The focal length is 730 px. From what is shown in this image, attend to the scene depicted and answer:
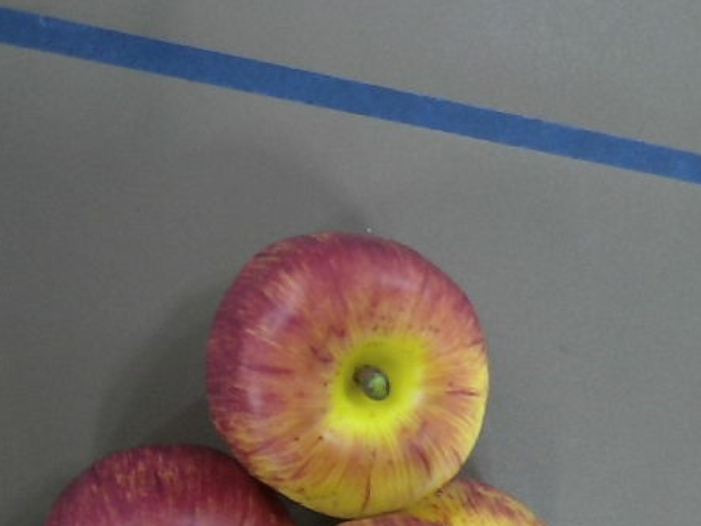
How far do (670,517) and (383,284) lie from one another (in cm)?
15.3

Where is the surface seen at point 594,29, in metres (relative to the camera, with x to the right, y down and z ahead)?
(0.077, -0.074, 0.235)

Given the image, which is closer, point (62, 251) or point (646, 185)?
point (62, 251)

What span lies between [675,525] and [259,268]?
176mm

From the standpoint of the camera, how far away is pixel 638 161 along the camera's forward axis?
0.24 metres

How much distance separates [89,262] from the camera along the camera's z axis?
0.20 m

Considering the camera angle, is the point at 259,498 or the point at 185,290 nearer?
the point at 259,498

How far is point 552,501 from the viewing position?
0.24 m

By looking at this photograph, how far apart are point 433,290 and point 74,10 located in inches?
4.99

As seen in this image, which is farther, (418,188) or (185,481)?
(418,188)

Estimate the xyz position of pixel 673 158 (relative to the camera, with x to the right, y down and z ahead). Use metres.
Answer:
(0.105, -0.034, 0.242)

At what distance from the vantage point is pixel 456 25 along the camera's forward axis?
0.738 ft

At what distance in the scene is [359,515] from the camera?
0.17m

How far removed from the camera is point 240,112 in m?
0.21

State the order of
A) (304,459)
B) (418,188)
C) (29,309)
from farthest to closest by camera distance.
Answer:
1. (418,188)
2. (29,309)
3. (304,459)

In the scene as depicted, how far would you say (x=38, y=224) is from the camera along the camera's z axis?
20.2 cm

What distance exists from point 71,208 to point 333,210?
0.245 feet

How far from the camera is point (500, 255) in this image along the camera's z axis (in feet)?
0.76

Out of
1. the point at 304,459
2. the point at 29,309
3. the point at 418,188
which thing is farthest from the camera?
the point at 418,188

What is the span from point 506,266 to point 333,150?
0.216 ft

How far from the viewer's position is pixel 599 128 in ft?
0.78

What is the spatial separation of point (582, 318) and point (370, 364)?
0.327 feet

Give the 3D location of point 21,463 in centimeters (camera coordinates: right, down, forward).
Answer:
(-9.3, 5.7, 20.3)
